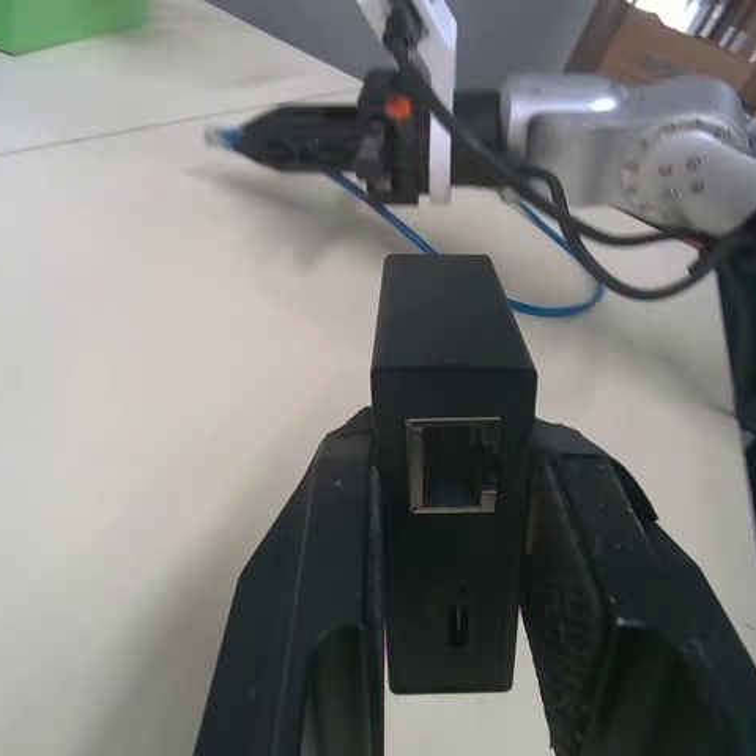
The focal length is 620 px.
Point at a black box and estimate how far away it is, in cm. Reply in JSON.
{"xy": [454, 377], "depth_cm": 7.4}
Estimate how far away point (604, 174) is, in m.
0.290
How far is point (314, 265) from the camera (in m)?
0.319
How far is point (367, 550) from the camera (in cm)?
6.5
